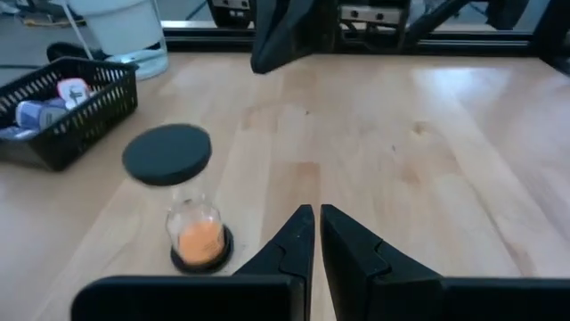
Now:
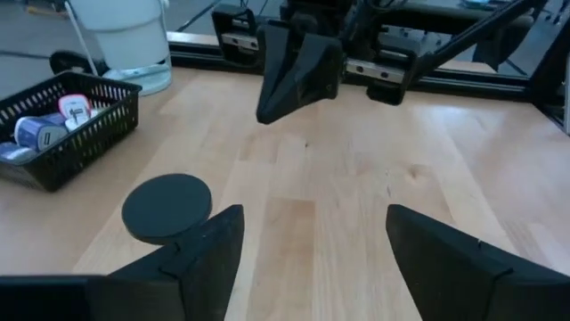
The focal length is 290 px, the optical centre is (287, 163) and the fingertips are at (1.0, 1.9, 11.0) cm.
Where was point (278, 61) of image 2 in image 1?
[269, 9]
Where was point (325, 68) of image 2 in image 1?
[318, 13]
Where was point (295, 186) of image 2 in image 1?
[298, 150]
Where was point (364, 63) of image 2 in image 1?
[358, 7]
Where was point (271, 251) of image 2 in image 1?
[276, 211]
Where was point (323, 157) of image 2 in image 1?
[325, 122]
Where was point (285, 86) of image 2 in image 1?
[278, 33]
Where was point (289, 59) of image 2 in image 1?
[281, 9]
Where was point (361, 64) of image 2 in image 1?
[354, 8]
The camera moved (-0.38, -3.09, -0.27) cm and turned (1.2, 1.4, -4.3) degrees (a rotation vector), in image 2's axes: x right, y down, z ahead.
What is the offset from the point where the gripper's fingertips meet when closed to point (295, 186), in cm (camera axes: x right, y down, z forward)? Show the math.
Same point in image 1: (298, 150)
Lens distortion: small
Without the rotation = (298, 150) rotated by (-1.2, -1.4, 4.3) degrees = (292, 157)
Shift in y = 157 - 186 = -29 px
Pixels from centre = 157 - 163 = -6 px
Depth = (focal length * move down - pixels from centre * move ahead) / shift = (290 * (-3.09) - (-6) * (-0.27)) / (-29) = (-896.1 - 1.62) / (-29) = -897.72 / (-29) = 31.0 cm
Right of the camera = (x - centre x) * depth / focal length = (295 - 287) * 31.0 / 290 = 0.9 cm
Down from the camera = (y - centre y) * depth / focal length = (186 - 163) * 31.0 / 290 = 2.5 cm
From the fingertips = (right, down, depth) - fingertips = (0.9, 2.5, 31.0) - (1.0, 1.9, 11.0) = (-0.1, 0.6, 20.0) cm
Would closing now pinch that exact spot? no
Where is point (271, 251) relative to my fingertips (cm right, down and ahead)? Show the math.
Same point in image 1: (276, 211)
Lens distortion: small
Without the rotation = (276, 211) rotated by (-1.2, -1.4, 4.3) degrees = (265, 216)
Shift in y = 216 - 251 = -35 px
Pixels from centre = 216 - 163 = 53 px
Depth = (focal length * move down - pixels from centre * move ahead) / shift = (290 * (-3.09) - 53 * (-0.27)) / (-35) = (-896.1 - (-14.31)) / (-35) = -881.79 / (-35) = 25.2 cm
Right of the camera = (x - centre x) * depth / focal length = (271 - 287) * 25.2 / 290 = -1.4 cm
Down from the camera = (y - centre y) * depth / focal length = (251 - 163) * 25.2 / 290 = 7.6 cm
From the fingertips = (right, down, depth) - fingertips = (-1.4, 7.6, 25.2) - (1.0, 1.9, 11.0) = (-2.4, 5.7, 14.2) cm
Would closing now pinch that exact spot? no
